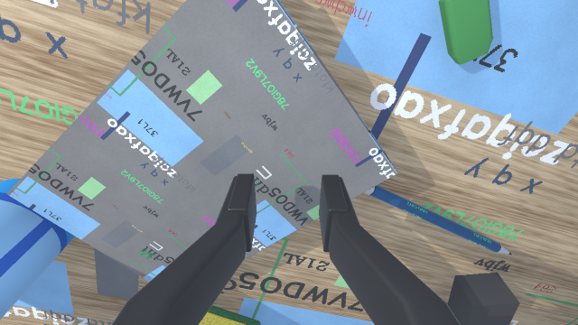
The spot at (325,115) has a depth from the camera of 13.2 centimetres.
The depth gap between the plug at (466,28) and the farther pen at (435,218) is 6.1 centimetres.
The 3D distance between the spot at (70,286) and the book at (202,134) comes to 21.7 centimetres.
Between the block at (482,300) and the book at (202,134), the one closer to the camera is the book.
